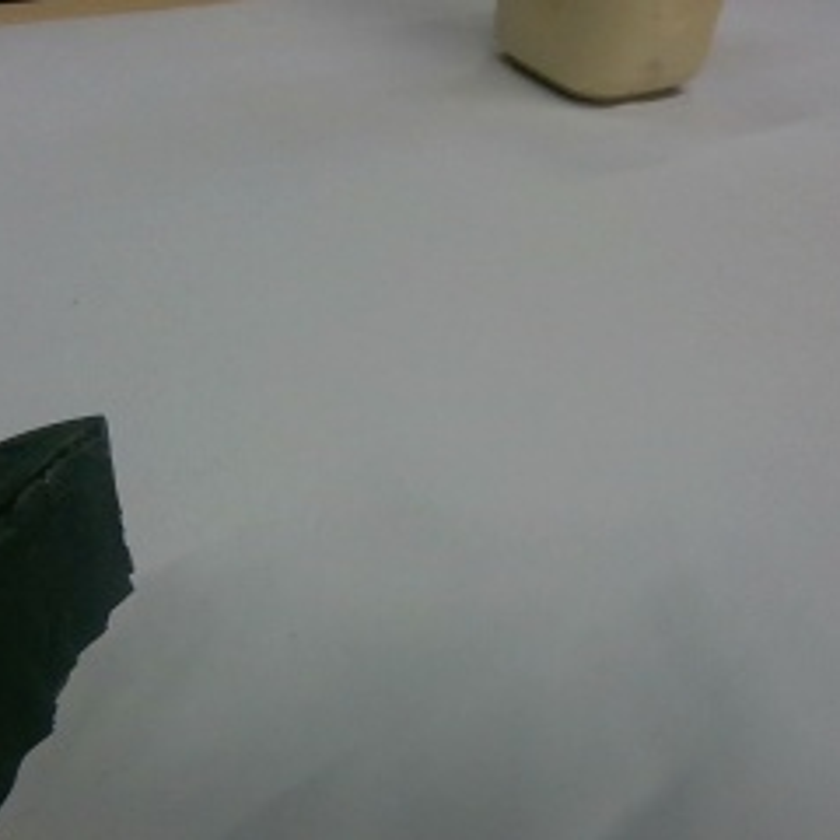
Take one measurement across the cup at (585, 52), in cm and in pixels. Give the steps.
True size ≈ 9.7 cm
Opposite edges: (498, 52), (708, 52)
Apparent size = 708 - 498 = 210 px
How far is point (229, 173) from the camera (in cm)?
26.1
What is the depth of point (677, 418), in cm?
19.4
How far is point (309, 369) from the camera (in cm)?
19.2
